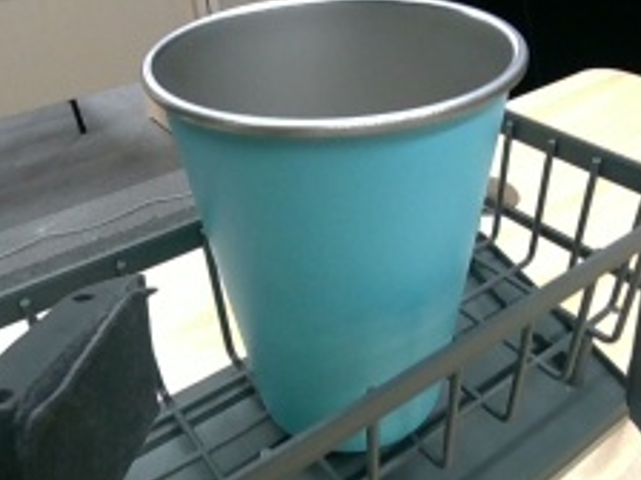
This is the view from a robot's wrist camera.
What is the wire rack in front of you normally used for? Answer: Drying dishes
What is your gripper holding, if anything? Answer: Nothing that can be seen
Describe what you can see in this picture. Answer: A teal metal cup with a bare silver rim stands upright in a dark wire dish rack on a light wooden surface, with part of a dark gripper at the edge of the view.
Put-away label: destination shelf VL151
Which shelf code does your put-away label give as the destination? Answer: VL151
Find the depth of the cup at 353,221. Round it. Say it as you would aloud. Answer: five inches
